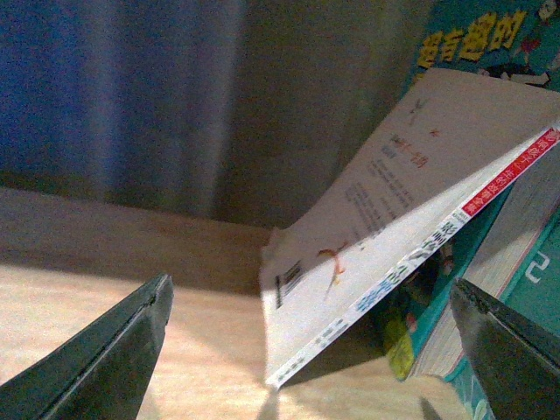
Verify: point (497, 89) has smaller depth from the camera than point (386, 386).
yes
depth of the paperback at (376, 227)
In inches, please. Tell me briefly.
About 8.0 in.
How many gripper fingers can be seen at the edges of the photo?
There are two gripper fingers.
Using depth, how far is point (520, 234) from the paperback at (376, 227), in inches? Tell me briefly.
Straight line: 3.1 in.
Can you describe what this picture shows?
A thin, pale book with Chinese characters on its spine leans at a slant against upright teal books, with dark gripper fingers at the lower corners.
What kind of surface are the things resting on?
They are on a light surface that looks like pale wood.
